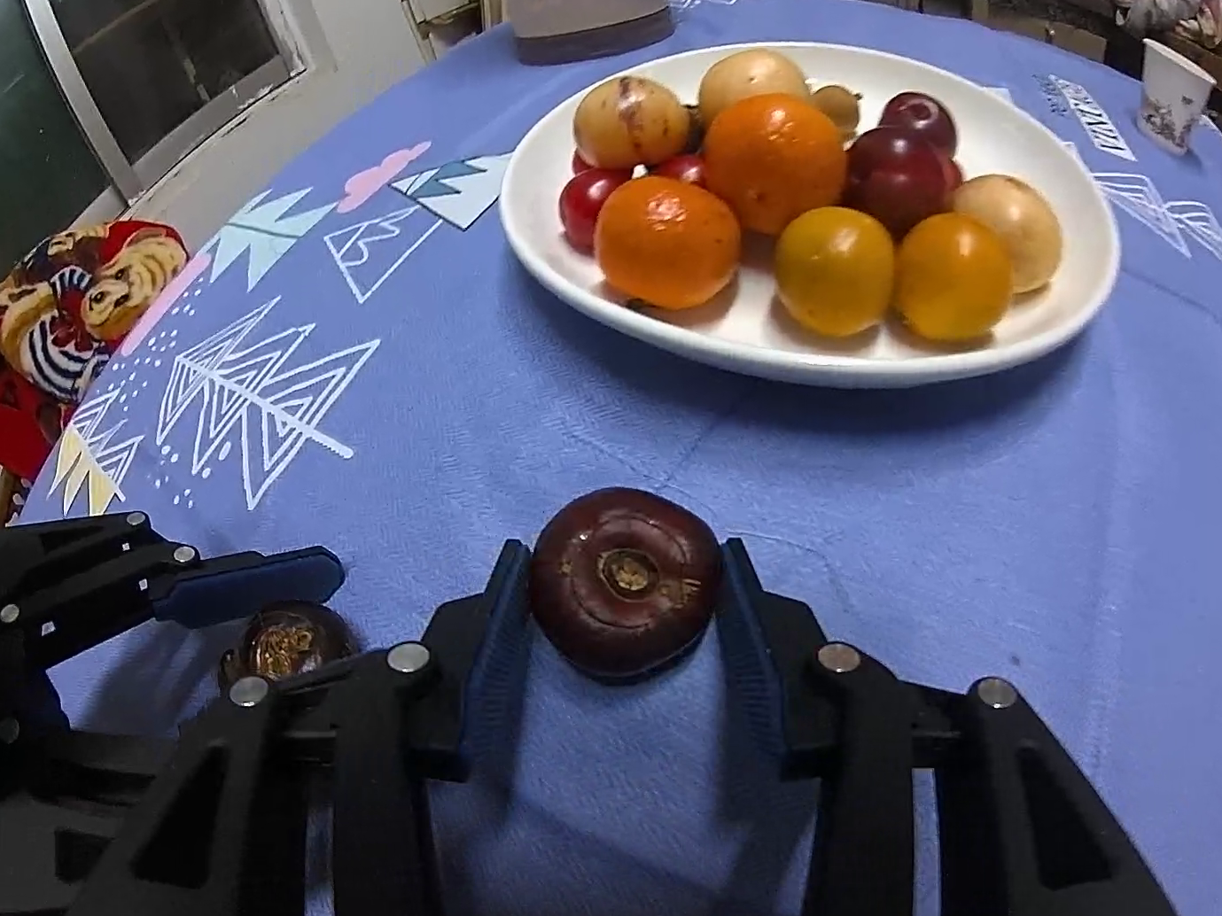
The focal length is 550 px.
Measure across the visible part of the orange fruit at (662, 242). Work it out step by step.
Actual size ~ 4.4 cm
Edges: (596, 225), (737, 261)
Size in the image = sqrt((737 - 596)**2 + (261 - 225)**2) = 146 px
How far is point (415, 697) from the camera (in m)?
0.07
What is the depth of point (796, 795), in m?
0.10
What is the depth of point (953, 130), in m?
0.18
